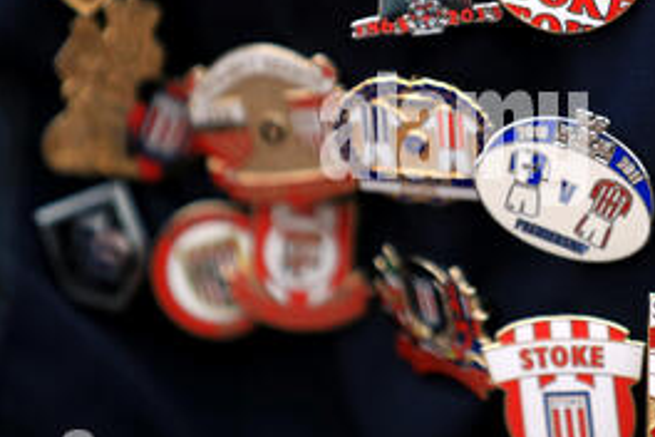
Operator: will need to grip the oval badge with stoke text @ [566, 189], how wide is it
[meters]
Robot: 0.027 meters
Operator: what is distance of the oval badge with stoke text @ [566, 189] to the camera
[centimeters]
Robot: 22.8 centimeters
